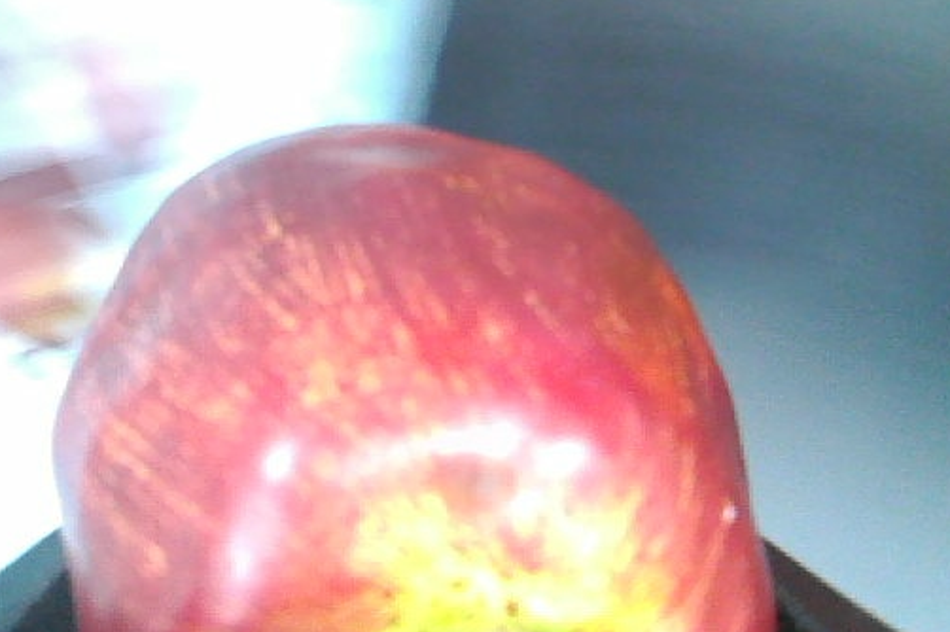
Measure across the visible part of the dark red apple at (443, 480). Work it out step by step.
True span ≈ 6.7 cm
Edge pixels: (59, 480), (744, 480)
Span in the image = 744 - 59 = 685 px
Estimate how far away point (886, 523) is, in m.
0.35
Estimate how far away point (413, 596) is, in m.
0.08
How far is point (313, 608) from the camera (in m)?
0.08
